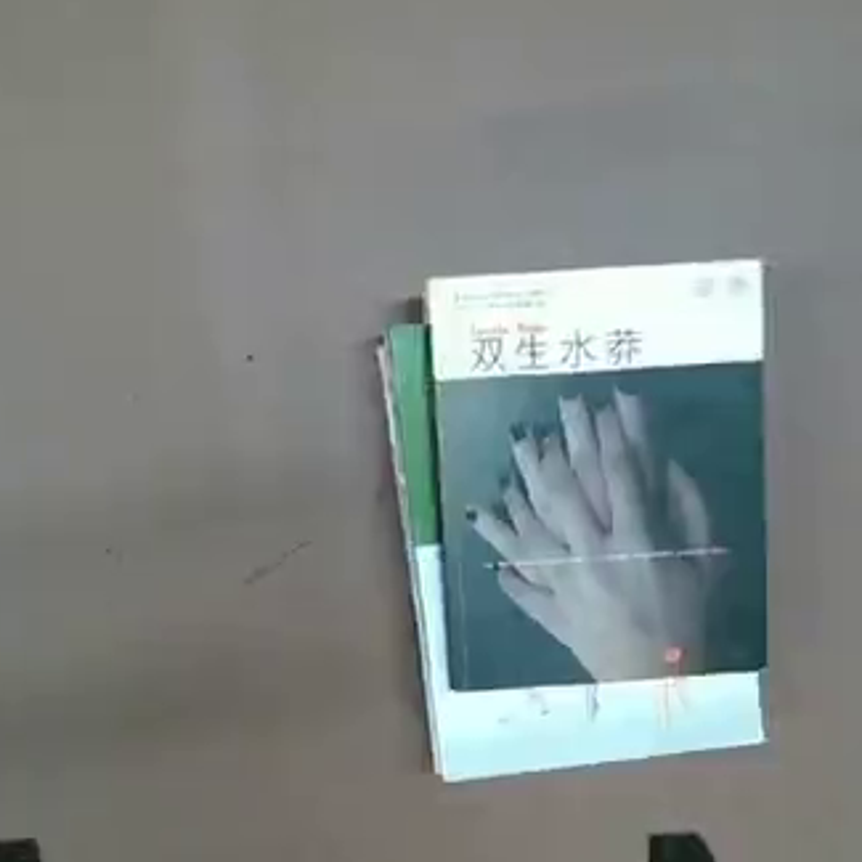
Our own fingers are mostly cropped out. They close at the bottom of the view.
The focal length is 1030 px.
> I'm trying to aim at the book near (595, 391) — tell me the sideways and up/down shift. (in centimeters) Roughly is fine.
10 cm to the right, then 6 cm up
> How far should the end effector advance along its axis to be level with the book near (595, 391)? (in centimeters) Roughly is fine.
About 37 cm
